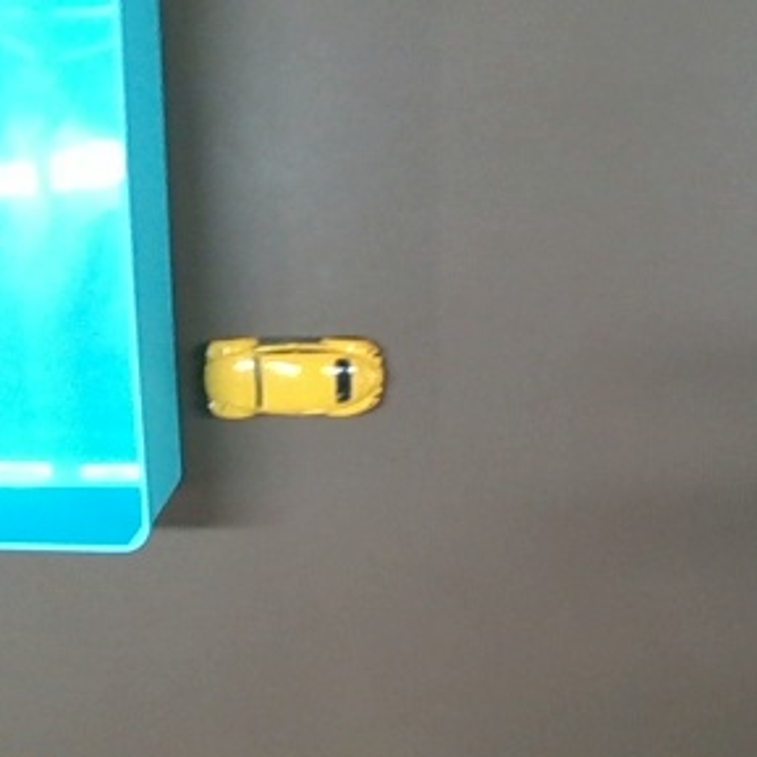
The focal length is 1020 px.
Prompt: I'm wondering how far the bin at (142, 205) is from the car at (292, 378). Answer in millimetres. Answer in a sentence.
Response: The car and the bin are 126mm apart.

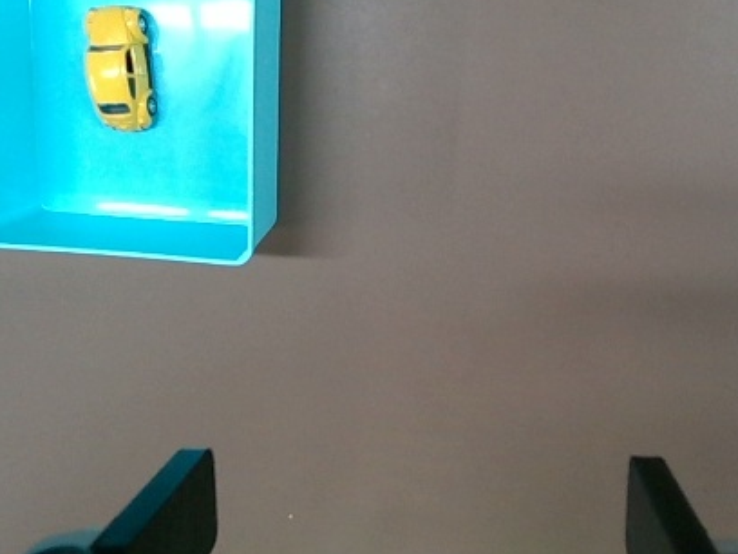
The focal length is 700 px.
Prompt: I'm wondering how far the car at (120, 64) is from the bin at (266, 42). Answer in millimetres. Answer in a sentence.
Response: The bin and the car are 131mm apart.

